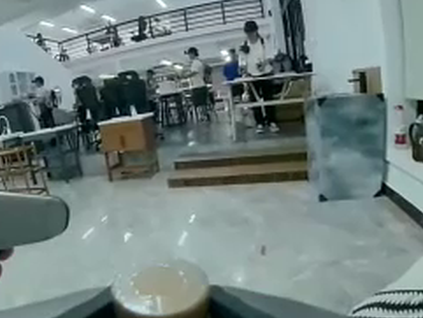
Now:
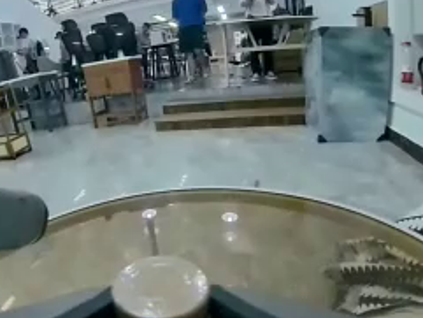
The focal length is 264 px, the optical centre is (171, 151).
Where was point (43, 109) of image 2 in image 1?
[59, 160]
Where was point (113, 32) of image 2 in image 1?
[125, 88]
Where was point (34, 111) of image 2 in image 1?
[50, 162]
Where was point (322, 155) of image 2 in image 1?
[322, 215]
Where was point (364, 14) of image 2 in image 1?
[359, 79]
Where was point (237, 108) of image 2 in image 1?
[244, 164]
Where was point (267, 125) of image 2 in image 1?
[272, 181]
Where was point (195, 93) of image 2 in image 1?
[204, 149]
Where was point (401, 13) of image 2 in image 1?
[393, 76]
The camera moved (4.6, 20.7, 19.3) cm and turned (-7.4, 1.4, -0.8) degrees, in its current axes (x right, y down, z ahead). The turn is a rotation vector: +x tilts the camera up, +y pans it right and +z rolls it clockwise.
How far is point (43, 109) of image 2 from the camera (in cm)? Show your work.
Match in image 1: (59, 160)
Lens distortion: too large to triangulate
Estimated depth ≈ 337.3 cm
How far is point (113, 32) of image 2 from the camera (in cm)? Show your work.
Match in image 1: (125, 88)
Lens distortion: too large to triangulate
Estimated depth ≈ 333.5 cm
